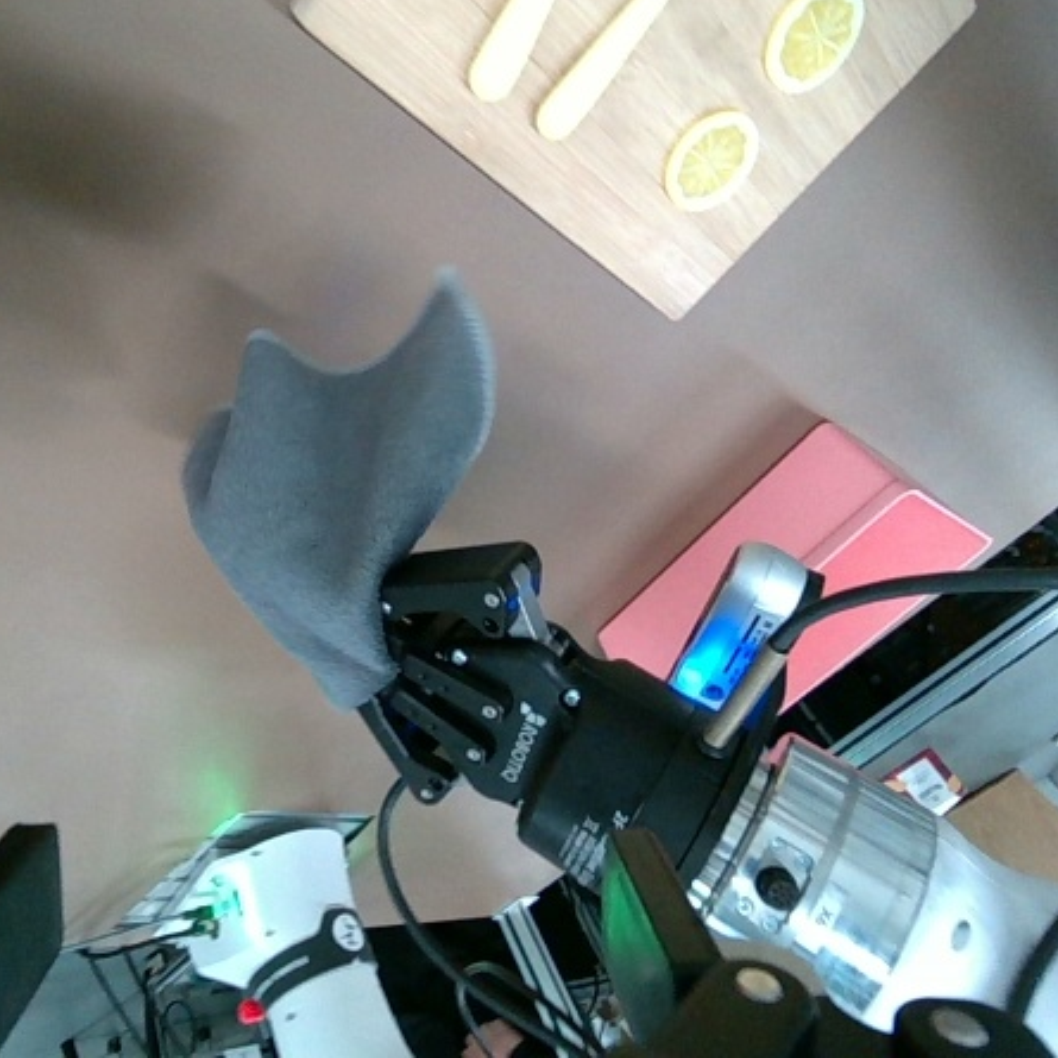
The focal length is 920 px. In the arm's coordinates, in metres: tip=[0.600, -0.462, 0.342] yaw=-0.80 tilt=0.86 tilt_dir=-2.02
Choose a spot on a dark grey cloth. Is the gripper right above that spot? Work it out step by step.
Dark grey cloth: pixel (317, 481)
Spot straight below the gripper: (40, 41)
Offset right in the image ≈ 0.054 m
Offset up in the image ≈ -0.132 m
Image right, in the arm's axes = (cos(yaw), sin(yaw)) = (cos(-0.80), sin(-0.80)) = (0.697, -0.717)
Image up, in the arm's axes = (-sin(yaw), cos(yaw)) = (0.717, 0.697)
Move = offset right × image right + offset up × image up = 0.054 × (0.697, -0.717) + (-0.132) × (0.717, 0.697) = (-0.057, -0.131) m
Target = tip + move = (0.600, -0.462) + (-0.057, -0.131) = (0.543, -0.593) m
Length of the move = √((-0.057)² + (-0.131)²) = 0.143 m
Lined up (within 0.02 m)? 0.143 ≥ 0.02, so no
